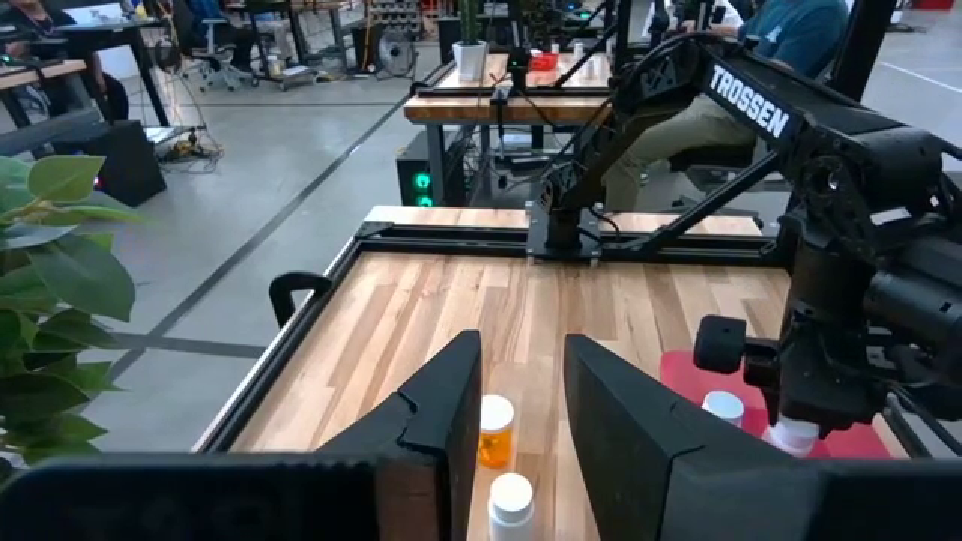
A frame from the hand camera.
| vertical aim offset for the white cap at (723, 398), gripper frame (centimetres) | down by 22.5 |
| the white cap at (723, 398) depth along approach from the jaw tips (centimetres) | 31.5 |
| gripper advance to level with the plant at (65, 280) (centimetres) | 5.9 |
| end effector lateral offset to the plant at (65, 280) (centimetres) | left by 15.5 |
